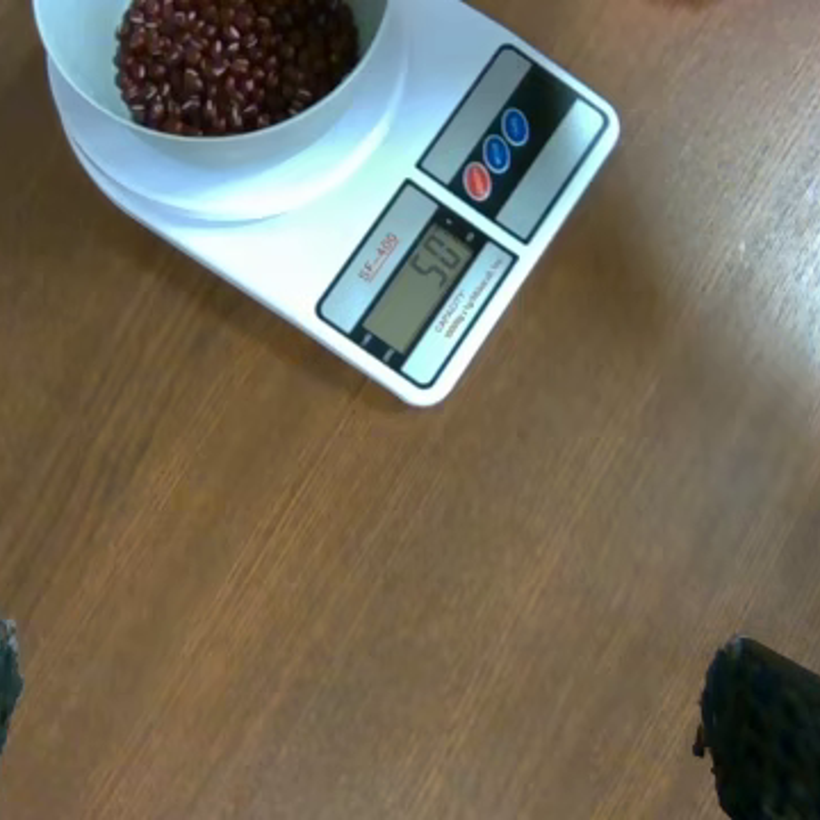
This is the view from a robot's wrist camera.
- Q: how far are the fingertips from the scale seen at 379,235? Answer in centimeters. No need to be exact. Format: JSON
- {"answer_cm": 23}
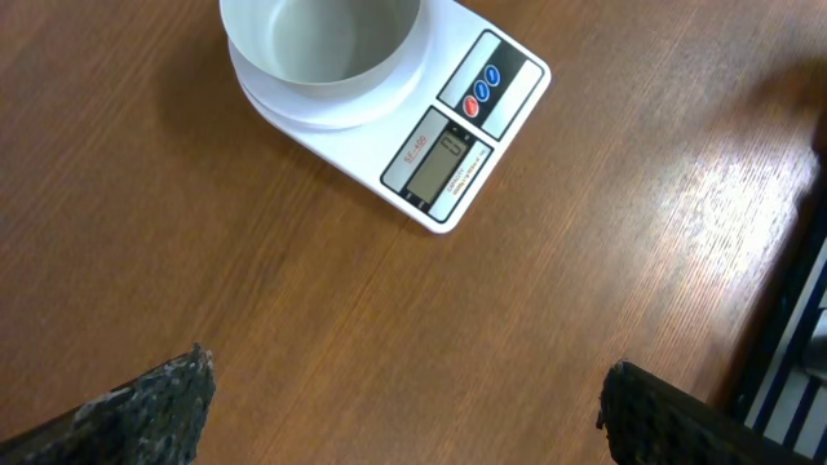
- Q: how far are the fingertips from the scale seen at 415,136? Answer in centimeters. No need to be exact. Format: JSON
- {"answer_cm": 23}
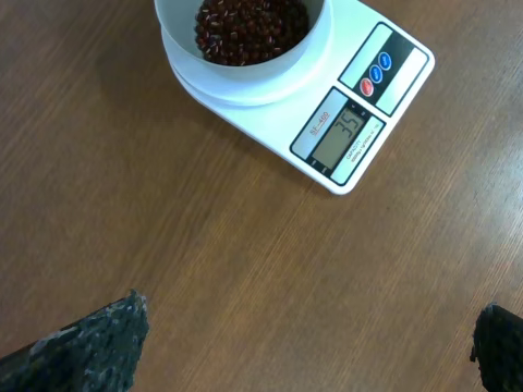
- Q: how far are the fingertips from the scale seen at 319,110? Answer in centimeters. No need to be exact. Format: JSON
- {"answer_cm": 23}
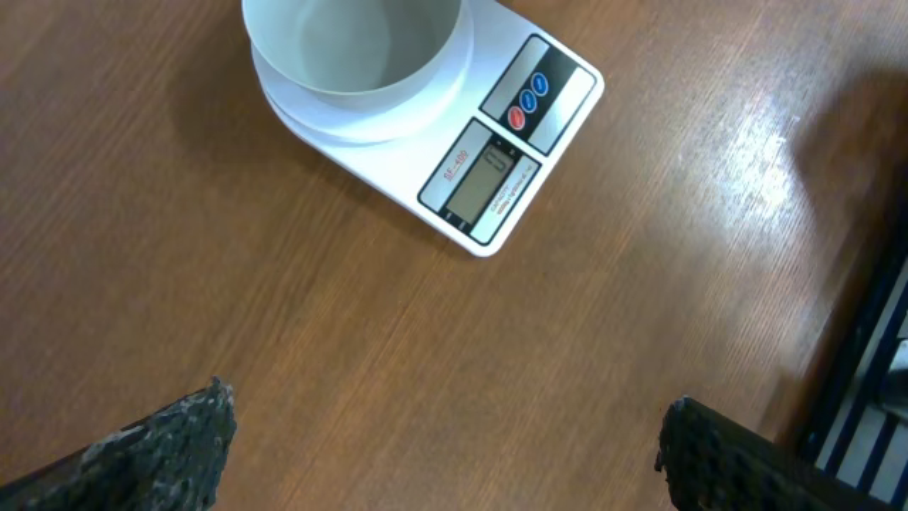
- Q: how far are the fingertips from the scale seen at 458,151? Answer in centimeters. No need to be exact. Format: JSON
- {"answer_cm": 23}
